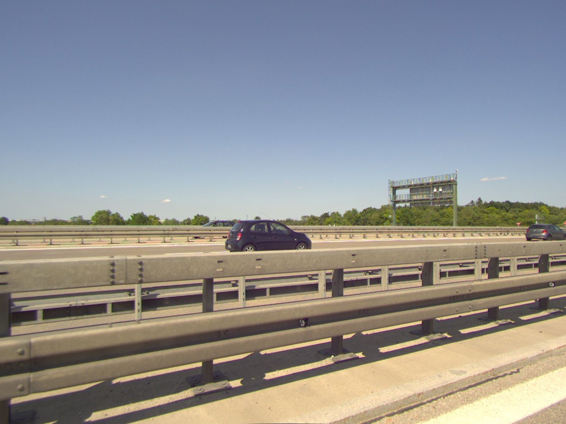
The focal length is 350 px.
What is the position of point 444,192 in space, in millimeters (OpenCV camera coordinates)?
(30109, -3495, 64248)

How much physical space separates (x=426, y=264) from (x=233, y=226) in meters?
11.5

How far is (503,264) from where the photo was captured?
8.18m

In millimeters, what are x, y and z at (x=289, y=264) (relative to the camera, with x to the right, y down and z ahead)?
(56, 432, 3000)

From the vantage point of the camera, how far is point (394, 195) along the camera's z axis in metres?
74.4

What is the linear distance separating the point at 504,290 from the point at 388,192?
72.7m

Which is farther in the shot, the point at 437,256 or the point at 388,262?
the point at 437,256

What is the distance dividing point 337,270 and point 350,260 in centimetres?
16

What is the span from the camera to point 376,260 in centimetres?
351

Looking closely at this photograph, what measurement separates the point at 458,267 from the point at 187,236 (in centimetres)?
921

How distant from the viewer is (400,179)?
72.1 meters

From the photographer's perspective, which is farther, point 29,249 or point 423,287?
point 29,249

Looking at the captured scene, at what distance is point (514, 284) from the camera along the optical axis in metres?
4.38

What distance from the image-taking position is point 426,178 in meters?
67.6

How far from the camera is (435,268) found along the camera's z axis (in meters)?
6.54

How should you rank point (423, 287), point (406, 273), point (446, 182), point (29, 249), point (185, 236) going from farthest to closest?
point (446, 182), point (29, 249), point (185, 236), point (423, 287), point (406, 273)

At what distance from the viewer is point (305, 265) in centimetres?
305

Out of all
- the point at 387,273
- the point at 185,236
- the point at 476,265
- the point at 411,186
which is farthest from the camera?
the point at 411,186

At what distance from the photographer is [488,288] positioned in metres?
4.06

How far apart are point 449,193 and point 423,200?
669 cm

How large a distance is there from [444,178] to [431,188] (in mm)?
3734

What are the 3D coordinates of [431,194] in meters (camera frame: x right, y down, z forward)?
(28.17, -3.13, 65.51)

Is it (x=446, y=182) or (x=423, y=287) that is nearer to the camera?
(x=423, y=287)
